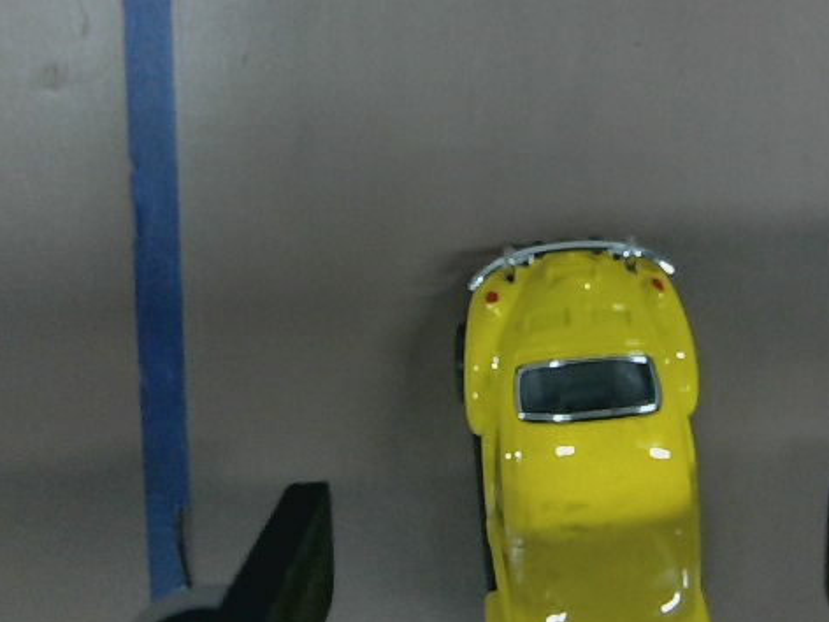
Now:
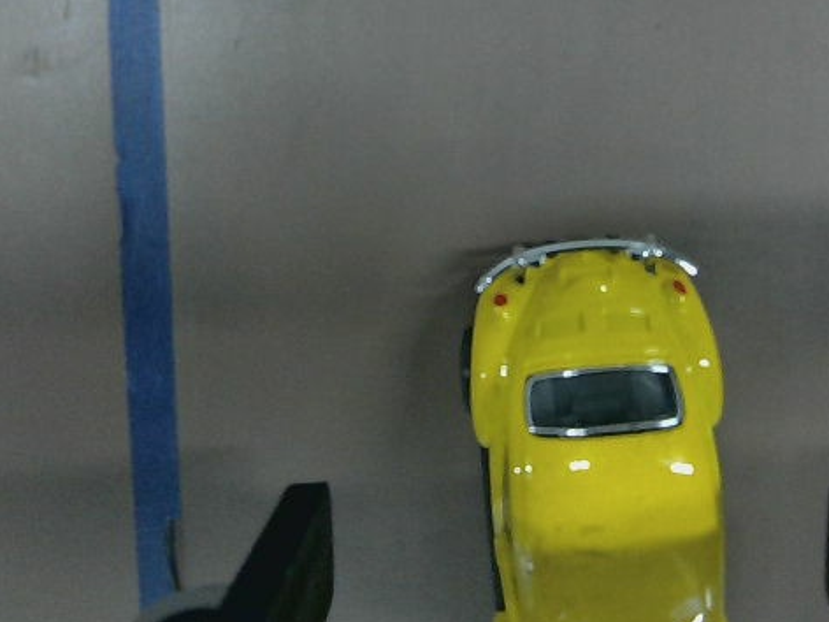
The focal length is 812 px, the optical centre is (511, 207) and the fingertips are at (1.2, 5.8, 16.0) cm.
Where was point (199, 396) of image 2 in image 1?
[207, 390]
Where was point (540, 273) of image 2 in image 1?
[528, 272]
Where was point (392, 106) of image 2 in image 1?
[390, 118]
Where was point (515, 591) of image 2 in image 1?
[506, 569]
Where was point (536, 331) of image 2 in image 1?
[525, 325]
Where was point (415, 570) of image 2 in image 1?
[412, 553]
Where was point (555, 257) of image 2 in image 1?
[543, 257]
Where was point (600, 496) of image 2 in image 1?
[584, 478]
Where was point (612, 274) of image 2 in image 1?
[595, 273]
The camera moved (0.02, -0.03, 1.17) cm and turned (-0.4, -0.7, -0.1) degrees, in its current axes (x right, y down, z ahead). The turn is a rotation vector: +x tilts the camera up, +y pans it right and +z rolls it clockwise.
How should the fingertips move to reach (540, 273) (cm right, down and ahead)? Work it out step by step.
In image 1: (528, 272)
Lens distortion: small
Corrected for the turn = (528, 272) rotated by (0.4, 0.7, 0.1) degrees = (538, 266)
Shift in y = 266 - 273 = -7 px, too small to triangulate
Depth ≈ 15.2 cm
Right of the camera = (x - centre x) * depth / focal length = (540 - 511) * 15.2 / 812 = 0.5 cm
Down from the camera = (y - centre y) * depth / focal length = (273 - 207) * 15.2 / 812 = 1.2 cm
Offset = (right, down, depth) - fingertips = (0.5, 1.2, 15.2) - (1.2, 5.8, 16.0) = (-0.7, -4.6, -0.8) cm
Between the fingers? no
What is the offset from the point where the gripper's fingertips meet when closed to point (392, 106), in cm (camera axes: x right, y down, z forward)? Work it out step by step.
In image 1: (390, 118)
Lens distortion: small
Corrected for the turn = (390, 118) rotated by (0.4, 0.7, 0.1) degrees = (400, 112)
Shift in x = 400 - 392 = 8 px, too small to triangulate
Depth ≈ 16.3 cm
Right of the camera = (x - centre x) * depth / focal length = (392 - 511) * 16.3 / 812 = -2.4 cm
Down from the camera = (y - centre y) * depth / focal length = (106 - 207) * 16.3 / 812 = -2.0 cm
Offset = (right, down, depth) - fingertips = (-2.4, -2.0, 16.3) - (1.2, 5.8, 16.0) = (-3.6, -7.8, 0.3) cm
Between the fingers? no
